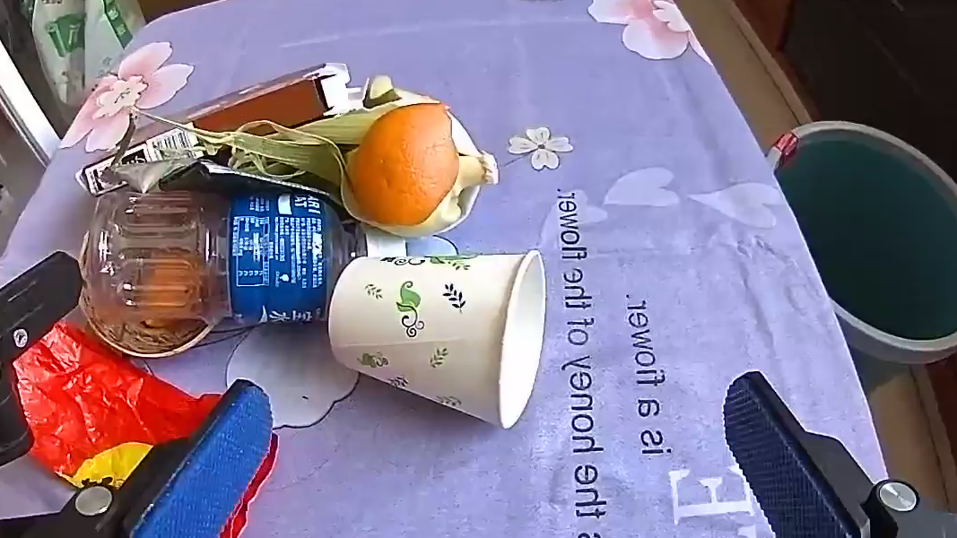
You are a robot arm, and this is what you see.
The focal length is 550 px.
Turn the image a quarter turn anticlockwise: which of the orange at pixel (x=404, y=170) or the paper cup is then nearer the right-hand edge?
the paper cup
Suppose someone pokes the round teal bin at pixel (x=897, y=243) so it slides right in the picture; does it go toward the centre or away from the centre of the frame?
away from the centre
